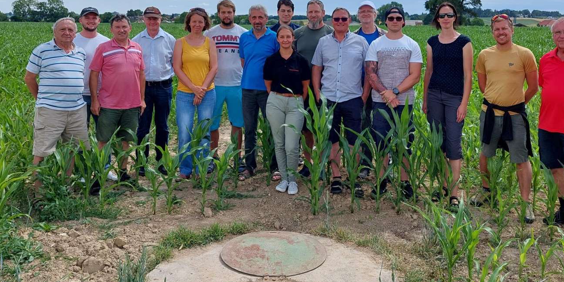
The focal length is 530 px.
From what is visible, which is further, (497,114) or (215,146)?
(215,146)

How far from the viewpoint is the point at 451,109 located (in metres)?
4.53

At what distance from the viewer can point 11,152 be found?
515cm

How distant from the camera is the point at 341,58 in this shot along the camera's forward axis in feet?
15.6

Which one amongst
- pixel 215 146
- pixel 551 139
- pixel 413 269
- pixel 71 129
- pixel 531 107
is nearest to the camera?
pixel 413 269

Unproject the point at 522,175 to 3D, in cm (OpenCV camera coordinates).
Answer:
(198, 29, 432)

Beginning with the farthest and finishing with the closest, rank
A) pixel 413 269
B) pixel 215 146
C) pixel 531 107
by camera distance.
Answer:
pixel 531 107 → pixel 215 146 → pixel 413 269

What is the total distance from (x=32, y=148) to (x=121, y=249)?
5.44 feet

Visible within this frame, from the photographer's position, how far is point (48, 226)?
4012mm

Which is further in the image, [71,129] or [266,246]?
[71,129]

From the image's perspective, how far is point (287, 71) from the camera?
189 inches

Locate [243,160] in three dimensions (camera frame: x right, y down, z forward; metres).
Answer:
(-0.42, 0.22, 5.73)

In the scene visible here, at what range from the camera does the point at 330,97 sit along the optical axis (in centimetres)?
487

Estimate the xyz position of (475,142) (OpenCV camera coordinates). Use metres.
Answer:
(2.01, 0.01, 5.47)

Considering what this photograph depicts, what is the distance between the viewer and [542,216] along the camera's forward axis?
4.45m

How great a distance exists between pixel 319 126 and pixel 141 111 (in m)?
1.87

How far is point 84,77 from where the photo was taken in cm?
516

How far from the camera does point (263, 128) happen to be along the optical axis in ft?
17.6

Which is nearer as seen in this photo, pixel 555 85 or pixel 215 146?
pixel 555 85

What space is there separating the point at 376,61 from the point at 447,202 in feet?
4.55

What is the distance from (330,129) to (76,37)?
8.76 feet

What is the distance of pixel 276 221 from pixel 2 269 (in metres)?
2.03

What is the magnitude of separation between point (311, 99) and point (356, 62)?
0.65m
